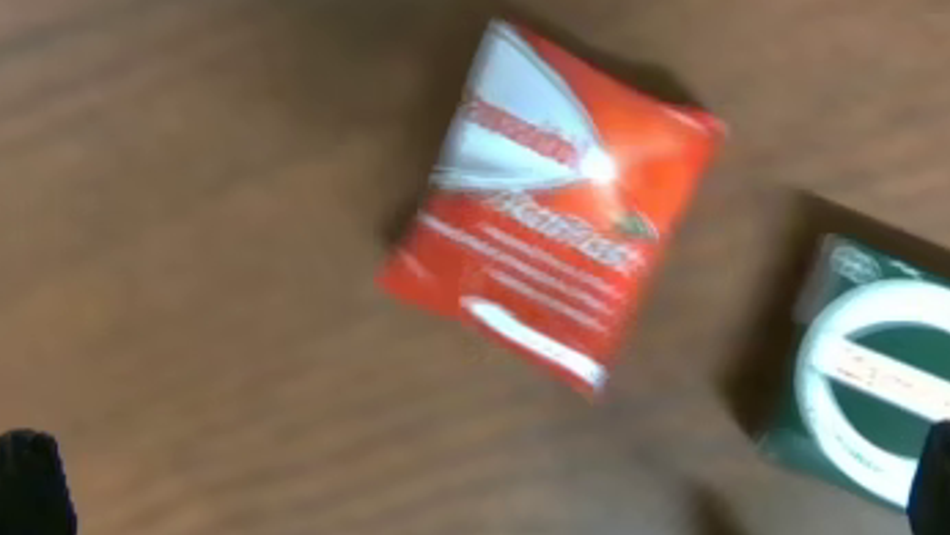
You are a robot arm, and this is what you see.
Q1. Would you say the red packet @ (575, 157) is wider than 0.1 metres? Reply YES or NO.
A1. NO

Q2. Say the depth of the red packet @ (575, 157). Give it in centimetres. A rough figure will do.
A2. 25 centimetres or so.

